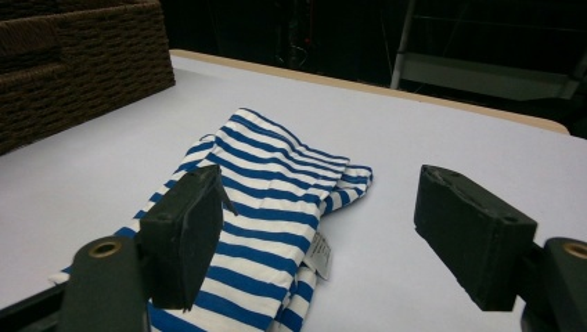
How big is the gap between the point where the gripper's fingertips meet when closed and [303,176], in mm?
138

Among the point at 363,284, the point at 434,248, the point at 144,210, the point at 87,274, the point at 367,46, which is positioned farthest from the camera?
the point at 367,46

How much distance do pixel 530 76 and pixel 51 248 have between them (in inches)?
72.92

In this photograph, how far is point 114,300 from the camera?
49 mm

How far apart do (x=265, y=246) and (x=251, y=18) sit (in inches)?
67.92

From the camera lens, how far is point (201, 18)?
1.73 meters

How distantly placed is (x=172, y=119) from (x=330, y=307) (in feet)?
1.01

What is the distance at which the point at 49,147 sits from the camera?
1.081ft

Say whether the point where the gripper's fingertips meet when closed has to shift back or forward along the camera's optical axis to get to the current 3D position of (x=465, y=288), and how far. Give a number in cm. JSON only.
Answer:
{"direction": "back", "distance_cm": 3.5}

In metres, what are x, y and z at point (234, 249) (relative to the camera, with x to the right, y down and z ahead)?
(-0.038, 0.055, 0.197)

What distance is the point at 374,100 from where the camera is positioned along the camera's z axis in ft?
1.45

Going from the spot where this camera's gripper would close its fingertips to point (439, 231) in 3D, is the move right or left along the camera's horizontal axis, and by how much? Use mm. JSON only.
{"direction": "right", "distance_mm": 35}

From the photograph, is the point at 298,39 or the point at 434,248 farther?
the point at 298,39

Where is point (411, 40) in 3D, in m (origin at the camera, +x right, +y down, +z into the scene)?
(0.670, -0.704, 1.689)

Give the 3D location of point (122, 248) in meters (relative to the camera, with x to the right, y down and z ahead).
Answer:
(-0.036, 0.018, 0.063)

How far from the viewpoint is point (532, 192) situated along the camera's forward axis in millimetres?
277

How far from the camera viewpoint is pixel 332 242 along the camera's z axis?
22.7 centimetres

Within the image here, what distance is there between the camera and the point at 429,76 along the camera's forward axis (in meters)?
1.63

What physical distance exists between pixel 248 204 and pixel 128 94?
29.7 centimetres

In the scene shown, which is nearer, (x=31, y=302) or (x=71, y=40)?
(x=31, y=302)

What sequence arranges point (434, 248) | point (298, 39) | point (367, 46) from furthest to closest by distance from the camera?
point (298, 39), point (367, 46), point (434, 248)

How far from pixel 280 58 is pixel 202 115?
1.57 m

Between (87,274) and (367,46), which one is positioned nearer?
(87,274)

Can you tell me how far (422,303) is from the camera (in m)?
0.19

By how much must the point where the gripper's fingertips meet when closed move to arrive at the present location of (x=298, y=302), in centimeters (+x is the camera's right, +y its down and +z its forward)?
(-0.6, 7.5, 6.6)

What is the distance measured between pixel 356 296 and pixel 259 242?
0.07m

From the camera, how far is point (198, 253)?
78mm
